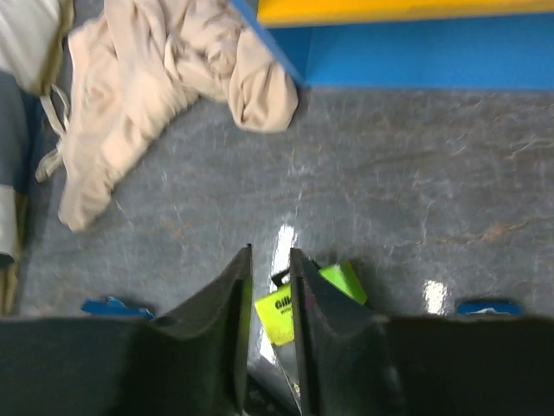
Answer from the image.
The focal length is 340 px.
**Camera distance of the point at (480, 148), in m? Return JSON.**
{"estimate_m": 0.325}

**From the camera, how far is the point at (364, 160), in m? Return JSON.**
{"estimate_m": 0.365}

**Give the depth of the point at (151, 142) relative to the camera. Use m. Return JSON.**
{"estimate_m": 0.462}

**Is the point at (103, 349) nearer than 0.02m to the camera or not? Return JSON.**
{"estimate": false}

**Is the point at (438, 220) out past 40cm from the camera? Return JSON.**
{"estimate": false}

